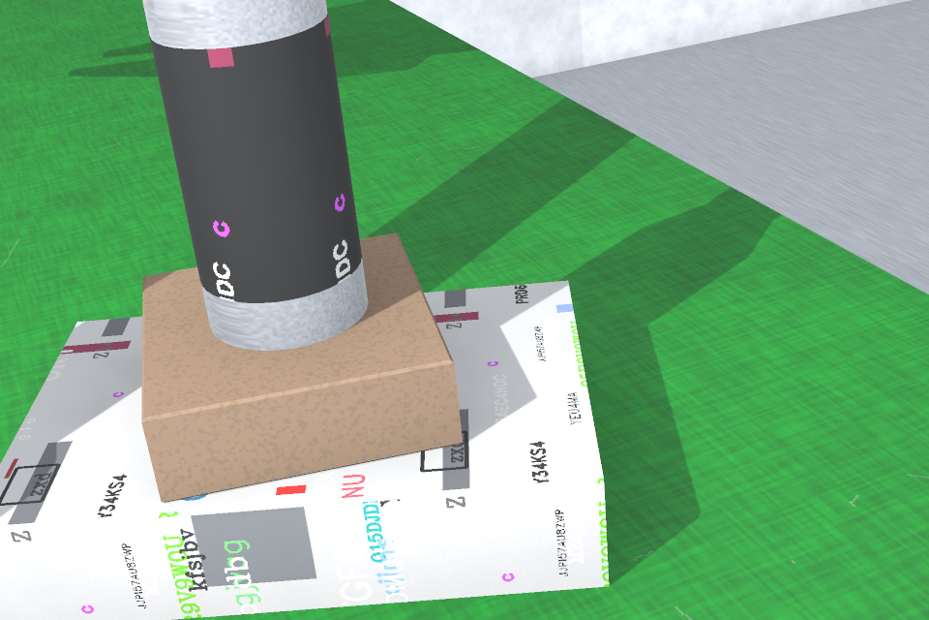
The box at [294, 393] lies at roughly 0.338 meters from the camera.
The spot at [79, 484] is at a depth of 0.356 meters.
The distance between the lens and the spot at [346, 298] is 0.361 meters.
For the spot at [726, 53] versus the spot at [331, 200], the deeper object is the spot at [726, 53].
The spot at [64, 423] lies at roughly 0.385 meters from the camera.
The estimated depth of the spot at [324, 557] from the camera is 0.347 meters.
